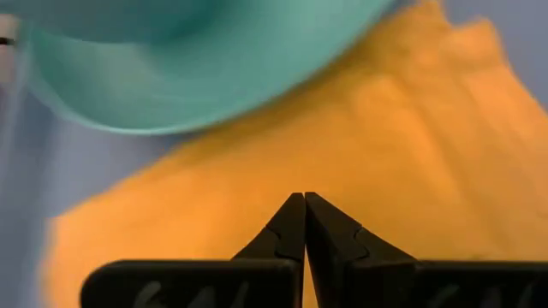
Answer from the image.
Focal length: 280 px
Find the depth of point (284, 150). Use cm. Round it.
Approx. 14 cm
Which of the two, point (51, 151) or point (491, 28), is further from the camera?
Point (51, 151)
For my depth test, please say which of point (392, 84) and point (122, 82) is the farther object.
Point (122, 82)
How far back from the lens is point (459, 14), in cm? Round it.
Approx. 13 cm
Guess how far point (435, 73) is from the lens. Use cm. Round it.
Approx. 13 cm
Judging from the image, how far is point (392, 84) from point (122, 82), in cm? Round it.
Approx. 16 cm
